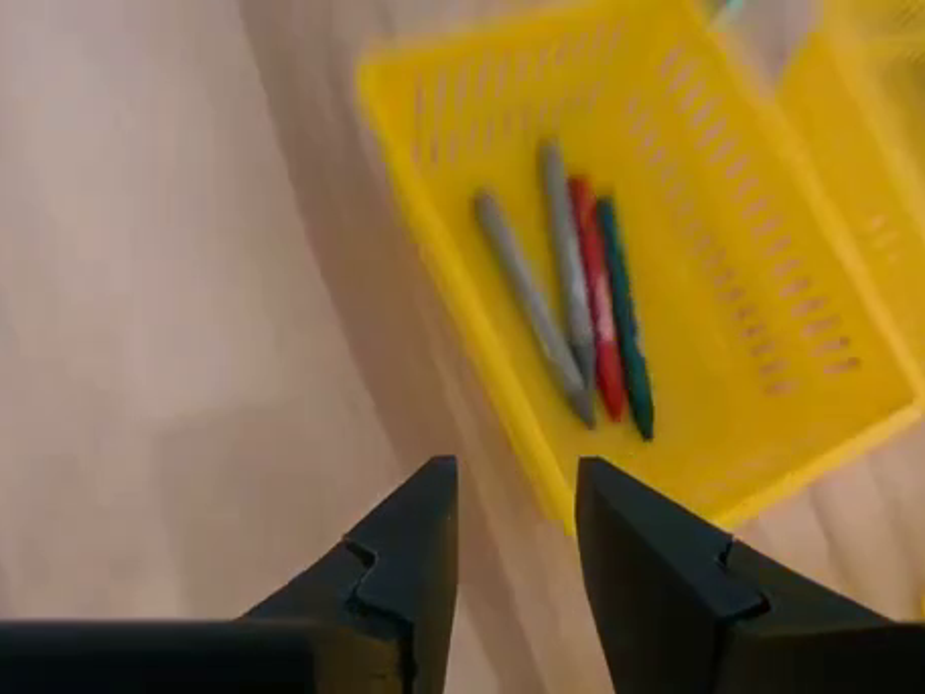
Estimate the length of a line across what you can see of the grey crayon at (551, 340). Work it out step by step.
Real size ~ 8.6 cm
Edges: (479, 194), (593, 425)
Size in the image = sqrt((593 - 479)**2 + (425 - 194)**2) = 258 px
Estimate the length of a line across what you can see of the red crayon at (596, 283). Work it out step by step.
Real size ~ 8.6 cm
Edges: (581, 178), (617, 420)
Size in the image = sqrt((617 - 581)**2 + (420 - 178)**2) = 245 px
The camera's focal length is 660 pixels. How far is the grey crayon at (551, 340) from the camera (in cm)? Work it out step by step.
Depth = focal length * real size / size in the image = 660 * 8.6 / 258 = 22.0 cm
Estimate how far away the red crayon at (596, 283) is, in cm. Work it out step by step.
Depth = focal length * real size / size in the image = 660 * 8.6 / 245 = 23.2 cm
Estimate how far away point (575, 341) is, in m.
0.220
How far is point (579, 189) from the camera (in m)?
0.233
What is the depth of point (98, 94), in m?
0.215
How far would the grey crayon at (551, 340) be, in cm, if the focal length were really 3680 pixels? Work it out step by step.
Depth = focal length * real size / size in the image = 3680 * 8.6 / 258 = 122.7 cm
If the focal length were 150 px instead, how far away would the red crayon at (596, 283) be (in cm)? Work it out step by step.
Depth = focal length * real size / size in the image = 150 * 8.6 / 245 = 5.3 cm
